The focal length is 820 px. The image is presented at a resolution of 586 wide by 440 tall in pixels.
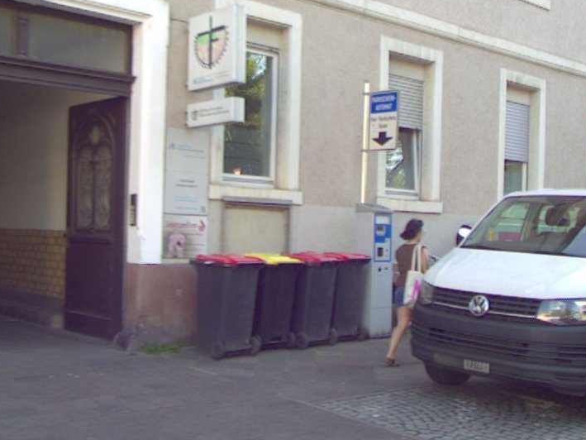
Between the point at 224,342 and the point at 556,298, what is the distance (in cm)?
340

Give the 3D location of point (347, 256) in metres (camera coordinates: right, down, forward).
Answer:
(0.64, 0.42, 9.92)

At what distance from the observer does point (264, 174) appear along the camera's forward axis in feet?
34.0

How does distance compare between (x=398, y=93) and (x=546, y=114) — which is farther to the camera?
(x=546, y=114)

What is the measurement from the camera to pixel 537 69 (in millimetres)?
14171

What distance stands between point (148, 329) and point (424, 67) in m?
5.98

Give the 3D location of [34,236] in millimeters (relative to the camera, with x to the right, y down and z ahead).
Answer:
(-3578, 220, 11076)

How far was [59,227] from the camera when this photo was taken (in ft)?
34.6

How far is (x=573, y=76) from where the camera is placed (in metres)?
15.0

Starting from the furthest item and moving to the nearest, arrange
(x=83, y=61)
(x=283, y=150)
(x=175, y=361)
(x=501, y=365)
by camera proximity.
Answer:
(x=283, y=150), (x=83, y=61), (x=175, y=361), (x=501, y=365)

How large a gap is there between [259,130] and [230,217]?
1.29 metres

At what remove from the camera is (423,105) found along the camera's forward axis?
40.8 feet

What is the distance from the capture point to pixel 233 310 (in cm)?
864

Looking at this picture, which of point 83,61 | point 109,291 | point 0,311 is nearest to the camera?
point 83,61

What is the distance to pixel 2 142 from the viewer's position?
1195 centimetres

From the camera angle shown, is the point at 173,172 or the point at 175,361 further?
the point at 173,172

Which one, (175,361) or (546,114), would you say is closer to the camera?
(175,361)

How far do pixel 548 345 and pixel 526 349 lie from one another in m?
0.18

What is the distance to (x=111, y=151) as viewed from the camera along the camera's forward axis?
934 centimetres

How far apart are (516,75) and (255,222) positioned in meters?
6.06

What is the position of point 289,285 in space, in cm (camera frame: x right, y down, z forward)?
(-5, 71, 928)

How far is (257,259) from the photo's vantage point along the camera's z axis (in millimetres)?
8710

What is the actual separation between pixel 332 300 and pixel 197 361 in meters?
2.14
